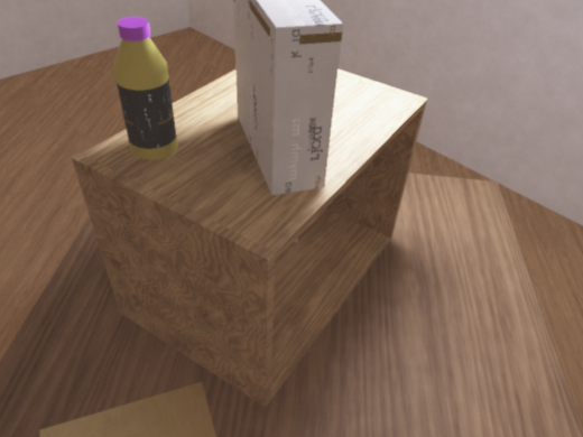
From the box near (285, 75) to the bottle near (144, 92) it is seven inches.
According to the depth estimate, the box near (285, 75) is eighteen inches from the camera.
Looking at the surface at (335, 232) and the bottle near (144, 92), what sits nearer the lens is the bottle near (144, 92).
